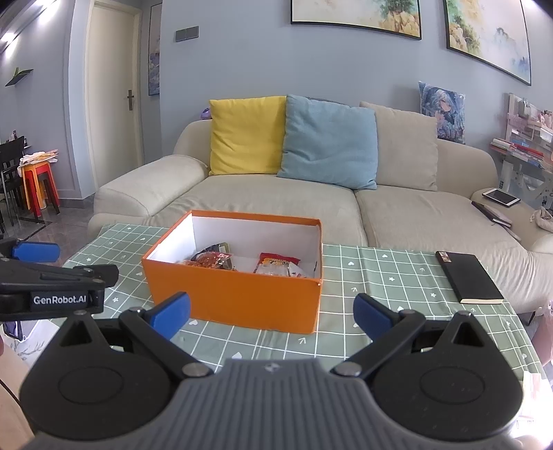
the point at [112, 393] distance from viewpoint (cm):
4.1
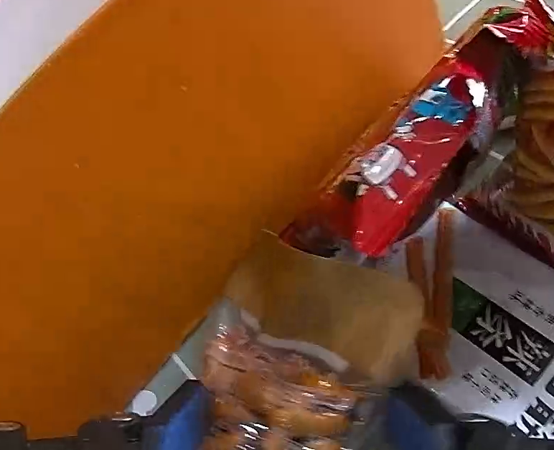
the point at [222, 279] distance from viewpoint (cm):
21.2
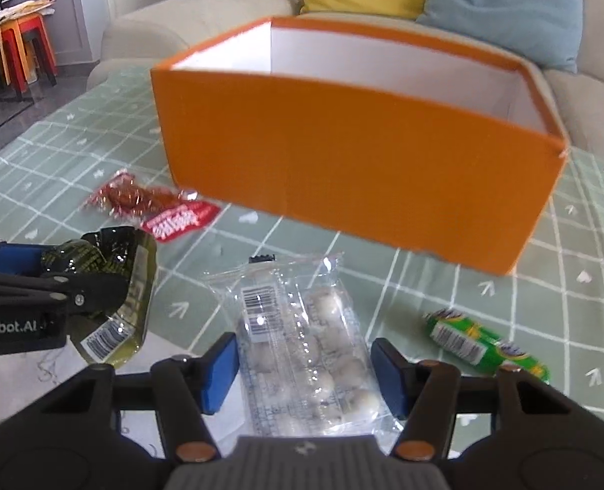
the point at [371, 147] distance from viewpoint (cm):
22.5
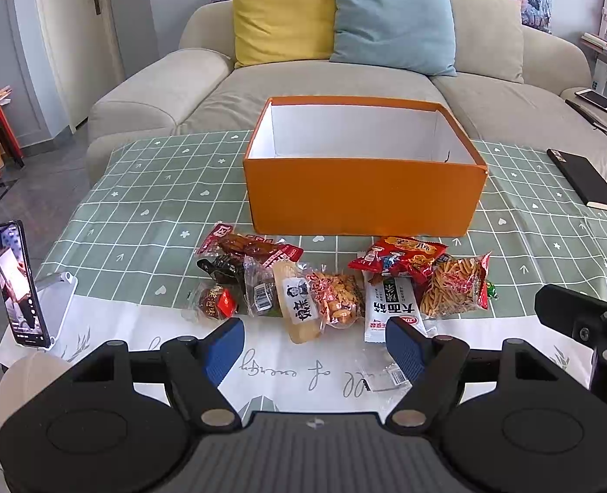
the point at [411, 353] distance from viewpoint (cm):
10.7
